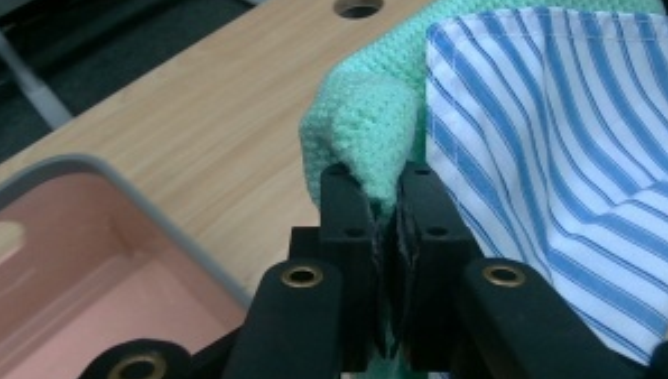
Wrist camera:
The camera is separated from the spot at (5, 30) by 180.1 cm.
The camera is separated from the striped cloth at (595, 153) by 12.4 cm.
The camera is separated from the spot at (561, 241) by 12.0 cm.
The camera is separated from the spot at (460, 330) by 7.6 cm.
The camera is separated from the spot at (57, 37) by 176.6 cm.
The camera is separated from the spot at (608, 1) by 13.3 cm.
